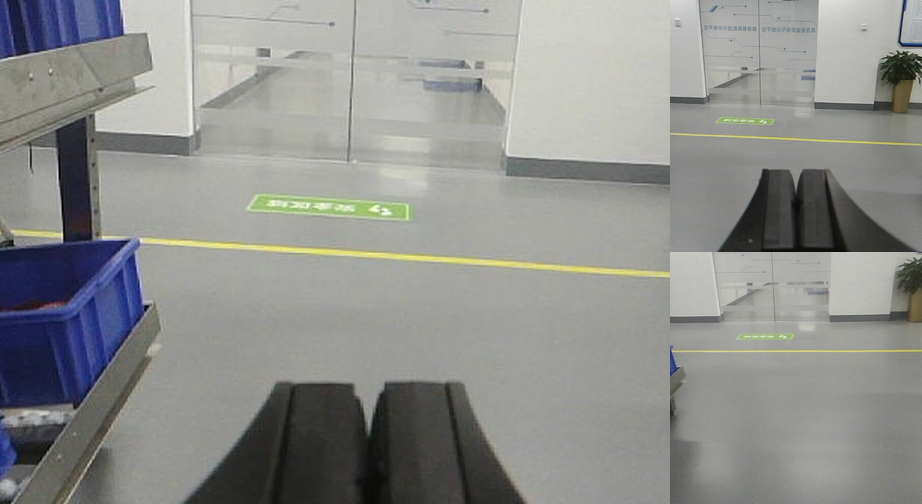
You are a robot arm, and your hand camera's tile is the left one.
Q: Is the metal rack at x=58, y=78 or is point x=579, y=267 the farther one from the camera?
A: Point x=579, y=267.
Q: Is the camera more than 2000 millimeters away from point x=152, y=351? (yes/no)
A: No.
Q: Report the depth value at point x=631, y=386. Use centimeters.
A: 202.0 centimeters.
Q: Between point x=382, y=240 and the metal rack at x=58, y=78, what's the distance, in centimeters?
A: 215.3 centimeters.
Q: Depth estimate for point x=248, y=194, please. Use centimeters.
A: 364.1 centimeters.
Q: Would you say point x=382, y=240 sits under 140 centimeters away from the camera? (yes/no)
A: No.
